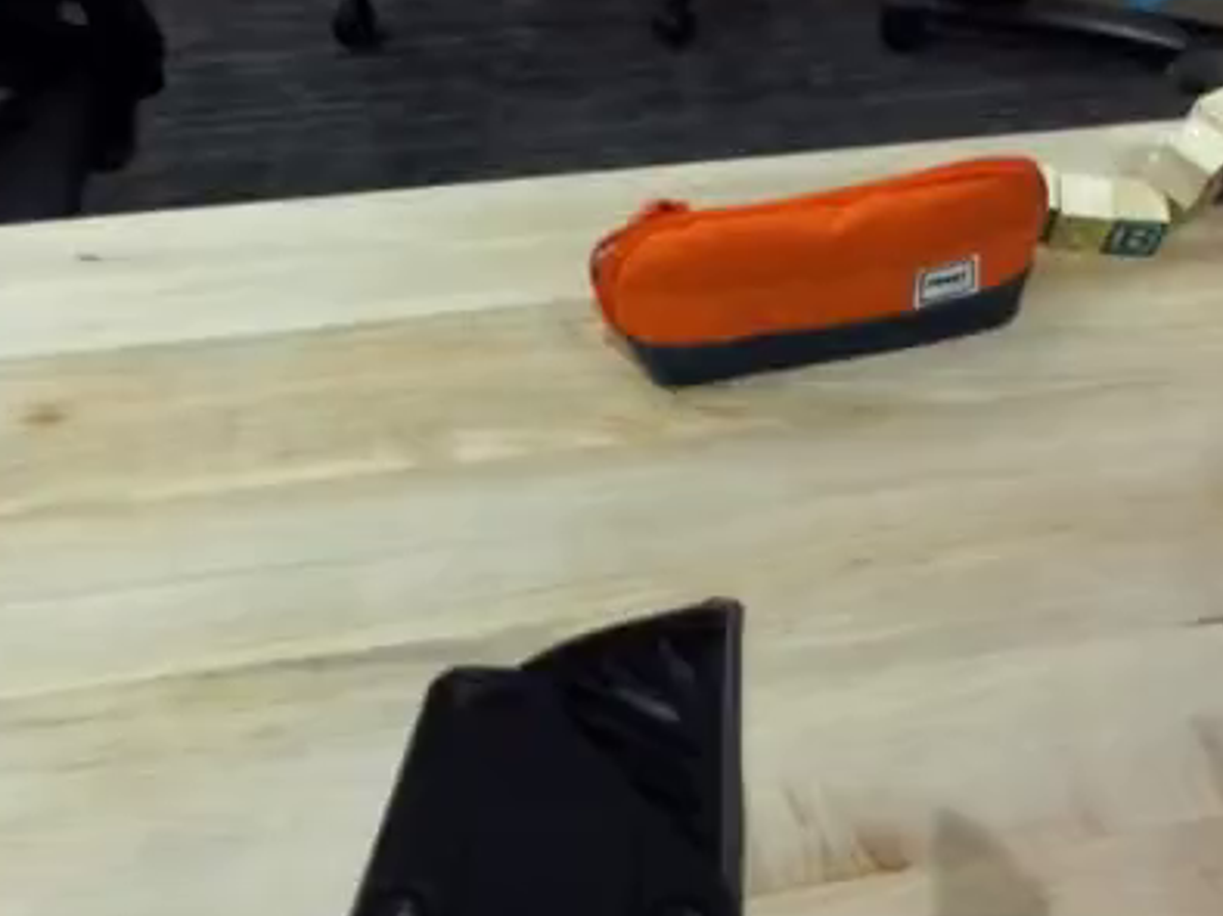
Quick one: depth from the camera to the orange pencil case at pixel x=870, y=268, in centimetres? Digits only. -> 55.2
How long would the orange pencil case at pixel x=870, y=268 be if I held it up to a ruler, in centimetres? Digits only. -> 22.7
